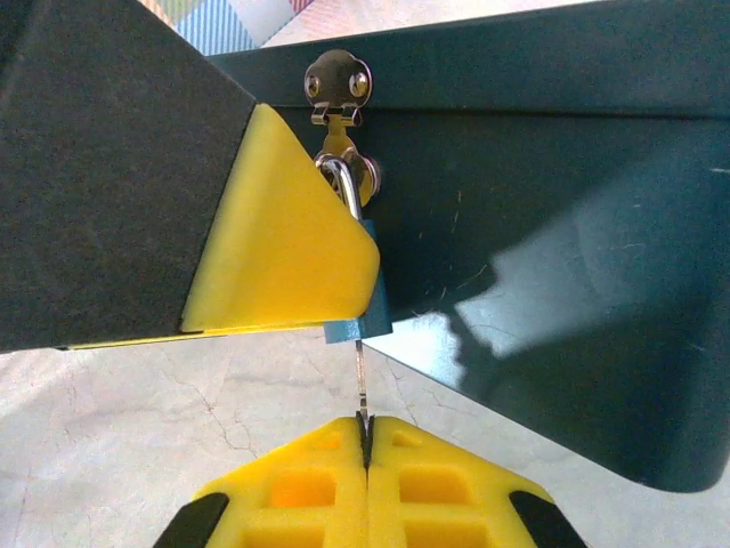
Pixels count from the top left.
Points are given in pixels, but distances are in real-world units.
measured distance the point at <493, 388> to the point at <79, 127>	8.4 centimeters
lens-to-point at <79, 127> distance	5.1 centimeters
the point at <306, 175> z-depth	7.2 centimeters
